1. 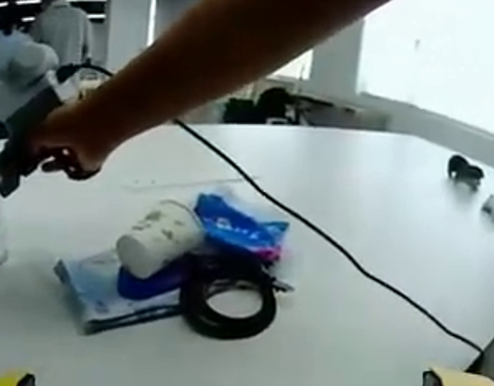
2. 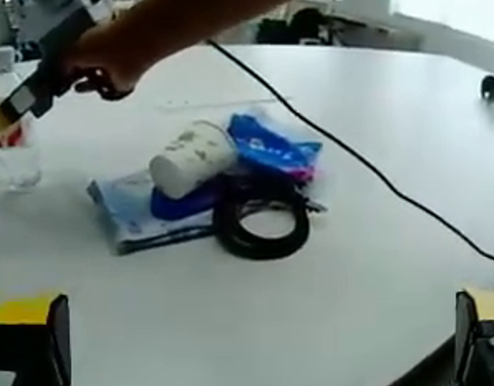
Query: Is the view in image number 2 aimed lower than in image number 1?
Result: yes
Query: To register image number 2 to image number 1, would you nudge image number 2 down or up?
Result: down
